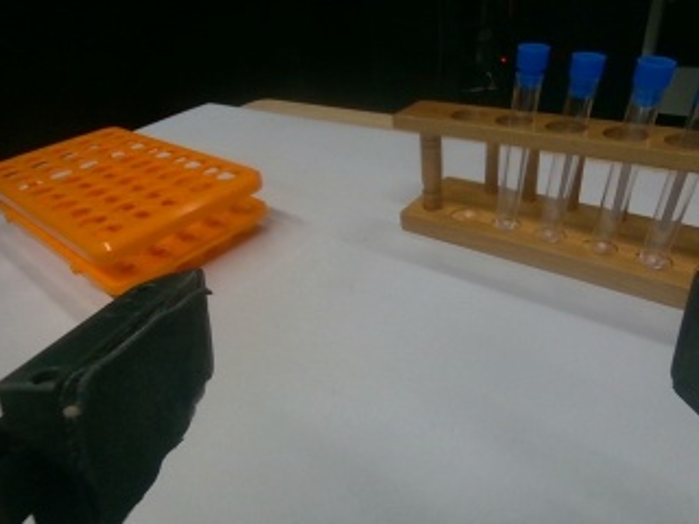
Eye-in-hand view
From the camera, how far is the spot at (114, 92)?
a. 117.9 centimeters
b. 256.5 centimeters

a

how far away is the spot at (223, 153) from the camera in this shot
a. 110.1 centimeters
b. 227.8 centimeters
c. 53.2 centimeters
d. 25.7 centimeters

c

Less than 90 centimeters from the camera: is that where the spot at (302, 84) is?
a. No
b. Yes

a

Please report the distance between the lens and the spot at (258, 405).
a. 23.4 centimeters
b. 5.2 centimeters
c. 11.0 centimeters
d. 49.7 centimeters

a

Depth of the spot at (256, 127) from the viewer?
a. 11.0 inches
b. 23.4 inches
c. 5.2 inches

b

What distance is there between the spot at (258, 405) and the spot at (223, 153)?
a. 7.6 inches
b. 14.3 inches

b

